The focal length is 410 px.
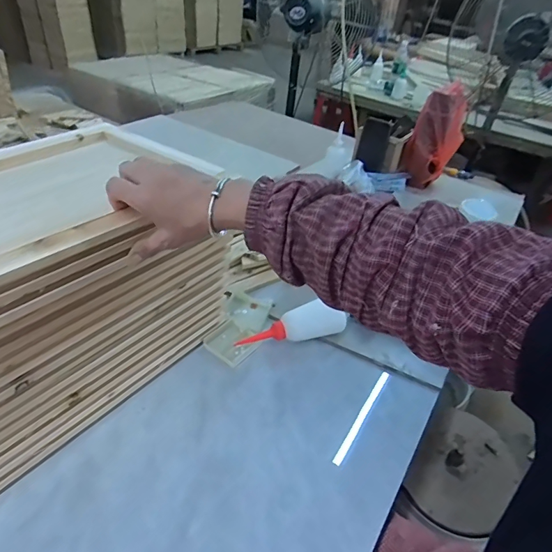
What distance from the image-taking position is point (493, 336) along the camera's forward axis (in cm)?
25.8

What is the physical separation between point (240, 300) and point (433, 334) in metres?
0.49

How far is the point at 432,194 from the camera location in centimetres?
119.8

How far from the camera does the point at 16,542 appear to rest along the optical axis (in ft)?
1.39

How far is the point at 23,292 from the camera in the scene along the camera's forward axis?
34.8 cm

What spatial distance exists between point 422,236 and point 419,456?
0.92 metres

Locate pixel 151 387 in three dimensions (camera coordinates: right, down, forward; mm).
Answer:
(-175, 157, 581)

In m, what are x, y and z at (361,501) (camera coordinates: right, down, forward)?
(0.100, 0.265, 0.485)

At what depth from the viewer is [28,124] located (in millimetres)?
2050

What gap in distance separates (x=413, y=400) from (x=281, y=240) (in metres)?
0.38

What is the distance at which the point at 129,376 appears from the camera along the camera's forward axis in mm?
546

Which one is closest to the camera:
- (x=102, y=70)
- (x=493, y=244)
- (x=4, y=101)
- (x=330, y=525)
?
(x=493, y=244)

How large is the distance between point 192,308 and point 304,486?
27.3cm

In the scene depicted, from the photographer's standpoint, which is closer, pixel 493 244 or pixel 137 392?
pixel 493 244

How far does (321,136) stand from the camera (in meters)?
1.67

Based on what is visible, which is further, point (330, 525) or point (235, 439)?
point (235, 439)

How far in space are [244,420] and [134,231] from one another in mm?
305

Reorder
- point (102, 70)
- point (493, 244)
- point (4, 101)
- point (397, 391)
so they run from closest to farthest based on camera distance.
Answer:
point (493, 244) < point (397, 391) < point (4, 101) < point (102, 70)

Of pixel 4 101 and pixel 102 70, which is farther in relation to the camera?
pixel 102 70

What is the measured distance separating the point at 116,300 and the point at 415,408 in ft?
1.41

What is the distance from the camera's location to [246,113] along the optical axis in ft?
5.60

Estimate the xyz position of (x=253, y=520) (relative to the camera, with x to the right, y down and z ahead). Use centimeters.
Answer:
(-2.5, 26.8, 45.2)

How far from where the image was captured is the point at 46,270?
0.36 metres
